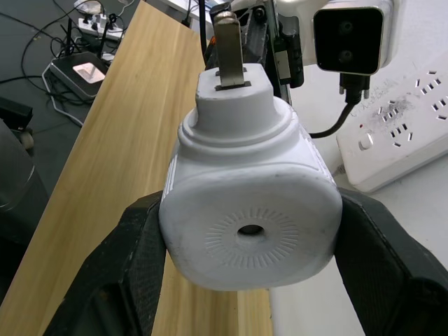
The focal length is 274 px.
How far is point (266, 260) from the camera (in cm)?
9.2
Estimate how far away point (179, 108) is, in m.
0.47
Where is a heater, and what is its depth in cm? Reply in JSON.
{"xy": [252, 209], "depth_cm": 8.1}
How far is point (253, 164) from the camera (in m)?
0.07
